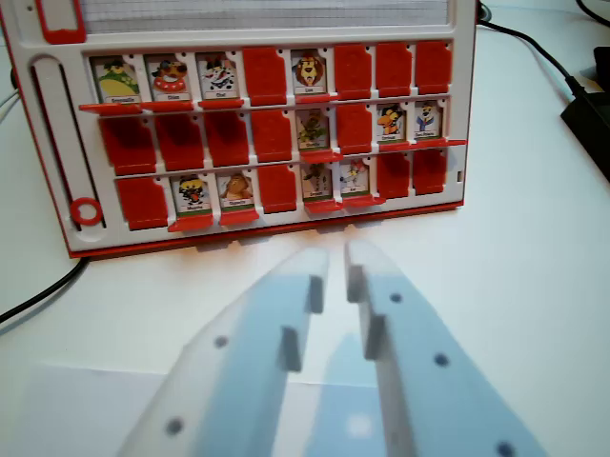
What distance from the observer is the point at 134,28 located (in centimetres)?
20.4

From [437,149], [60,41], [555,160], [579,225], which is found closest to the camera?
[60,41]

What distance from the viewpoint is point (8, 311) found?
0.208 meters

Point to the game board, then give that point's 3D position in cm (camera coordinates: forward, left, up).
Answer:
(277,188), at (24.8, 2.3, 2.3)

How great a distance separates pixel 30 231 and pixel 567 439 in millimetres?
396

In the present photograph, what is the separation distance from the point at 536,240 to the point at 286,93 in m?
0.239

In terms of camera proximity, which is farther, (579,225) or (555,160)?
(555,160)

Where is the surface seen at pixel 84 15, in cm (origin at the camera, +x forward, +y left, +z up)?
(19.7, 13.5, 12.3)

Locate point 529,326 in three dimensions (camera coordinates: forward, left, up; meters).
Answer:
(0.242, -0.161, -0.079)

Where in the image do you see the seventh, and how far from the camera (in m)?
(390, 123), 0.259 m

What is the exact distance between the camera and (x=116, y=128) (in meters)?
0.213

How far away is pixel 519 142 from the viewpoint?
338mm

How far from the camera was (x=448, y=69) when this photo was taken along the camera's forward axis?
248mm

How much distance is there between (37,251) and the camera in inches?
9.45

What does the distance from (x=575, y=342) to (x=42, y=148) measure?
386mm

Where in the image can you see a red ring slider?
[87,212]

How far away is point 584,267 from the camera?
0.889 ft

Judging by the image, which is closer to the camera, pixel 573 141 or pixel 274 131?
pixel 274 131

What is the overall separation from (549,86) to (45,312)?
0.537 metres

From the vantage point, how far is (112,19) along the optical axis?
7.89 inches
